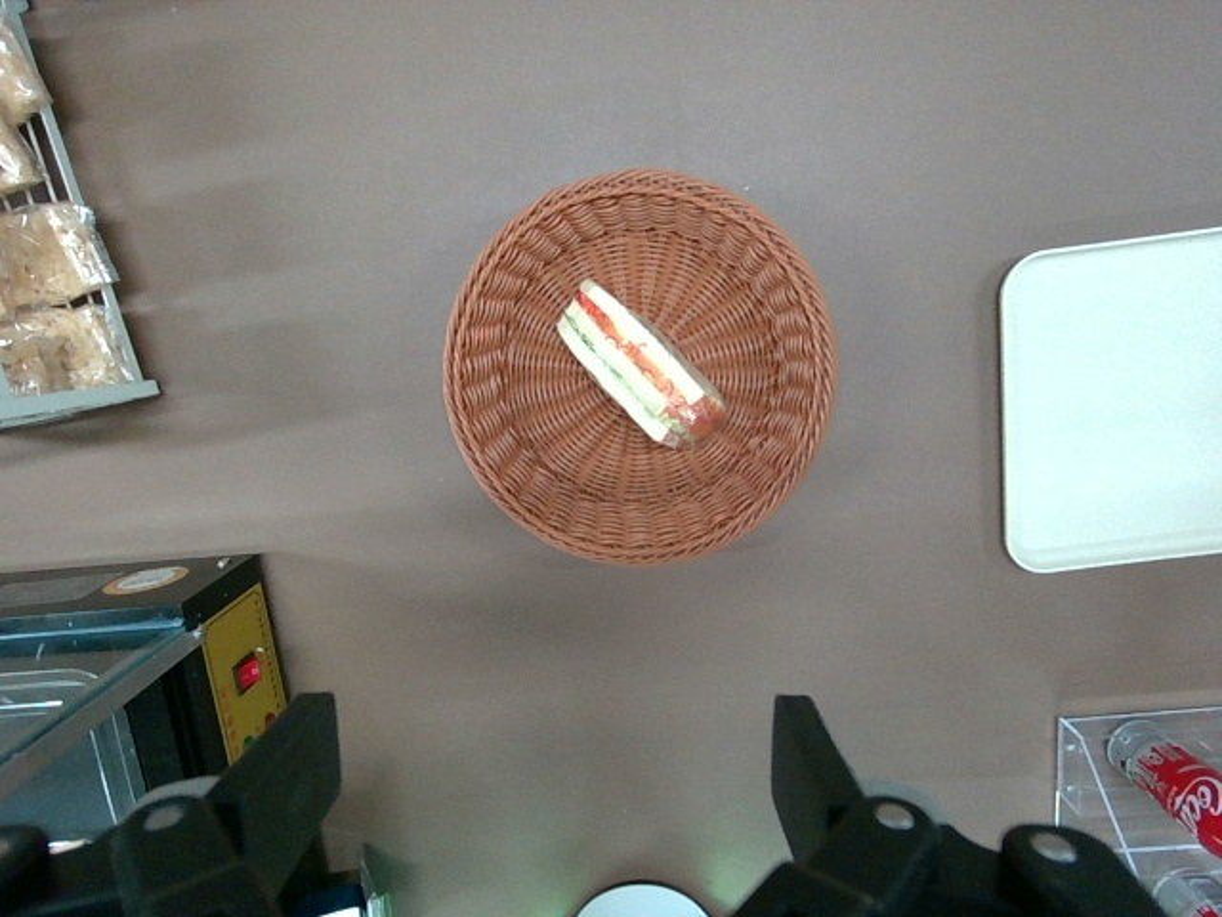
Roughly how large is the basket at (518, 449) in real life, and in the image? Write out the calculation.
Real span ≈ 29.2 cm
Edges: (639, 170), (639, 562)
Span in the image = 562 - 170 = 392 px
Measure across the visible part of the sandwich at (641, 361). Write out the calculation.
Real span ≈ 5.4 cm
Edges: (609, 394), (664, 339)
Span in the image = sqrt((664 - 609)^2 + (394 - 339)^2) = 78 px
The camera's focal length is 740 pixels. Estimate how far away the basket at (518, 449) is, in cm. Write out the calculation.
Distance = focal length * real span / span in the image = 740 * 29.2 / 392 = 55.1 cm
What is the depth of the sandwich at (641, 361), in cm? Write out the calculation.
Distance = focal length * real span / span in the image = 740 * 5.4 / 78 = 51.2 cm
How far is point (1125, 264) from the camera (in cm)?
57.8
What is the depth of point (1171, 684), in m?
0.653
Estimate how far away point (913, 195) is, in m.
0.574
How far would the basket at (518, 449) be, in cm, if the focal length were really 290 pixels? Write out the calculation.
Distance = focal length * real span / span in the image = 290 * 29.2 / 392 = 21.6 cm
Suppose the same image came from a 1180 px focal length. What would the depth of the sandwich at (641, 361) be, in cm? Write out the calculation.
Distance = focal length * real span / span in the image = 1180 * 5.4 / 78 = 81.7 cm
